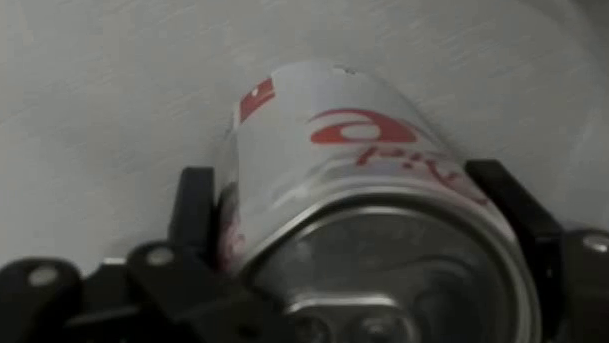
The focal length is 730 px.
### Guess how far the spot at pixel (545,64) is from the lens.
225 mm

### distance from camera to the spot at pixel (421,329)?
143 mm

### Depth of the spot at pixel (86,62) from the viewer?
219 mm

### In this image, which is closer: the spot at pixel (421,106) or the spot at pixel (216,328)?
The spot at pixel (216,328)

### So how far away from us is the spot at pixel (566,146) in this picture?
235 mm

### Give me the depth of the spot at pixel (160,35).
217 mm

